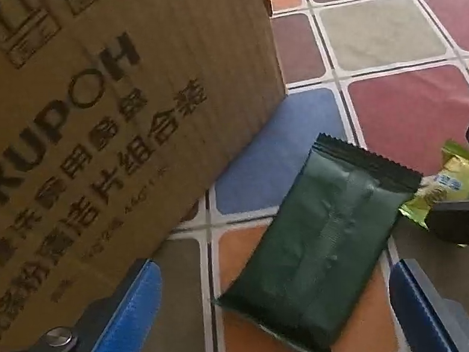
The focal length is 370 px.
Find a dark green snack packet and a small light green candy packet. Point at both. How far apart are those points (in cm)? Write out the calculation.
Dark green snack packet: at (328, 245), depth ~ 14.1 cm
Small light green candy packet: at (451, 188), depth ~ 13.7 cm
Gap in the image plane ~ 5.5 cm
Depth gap = 14.1 - 13.7 = 0.4 cm
Total distance = sqrt(gap in the image plane**2 + depth gap**2) = sqrt(5.5**2 + 0.4**2) = 5.5 cm
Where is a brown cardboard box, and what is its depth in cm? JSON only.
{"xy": [27, 94], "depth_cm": 8.2}
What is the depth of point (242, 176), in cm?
17.9
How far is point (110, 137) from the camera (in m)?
0.113
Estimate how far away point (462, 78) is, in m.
0.182
